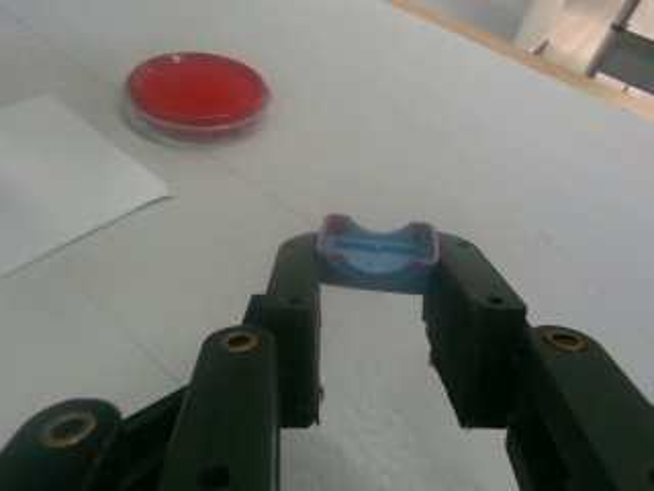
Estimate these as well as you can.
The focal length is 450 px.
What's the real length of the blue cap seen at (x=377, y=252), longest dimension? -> Roughly 22 mm.
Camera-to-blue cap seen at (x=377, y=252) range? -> The blue cap seen at (x=377, y=252) sits about 84 mm away.
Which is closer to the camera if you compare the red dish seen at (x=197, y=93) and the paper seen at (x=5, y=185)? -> That's the paper.
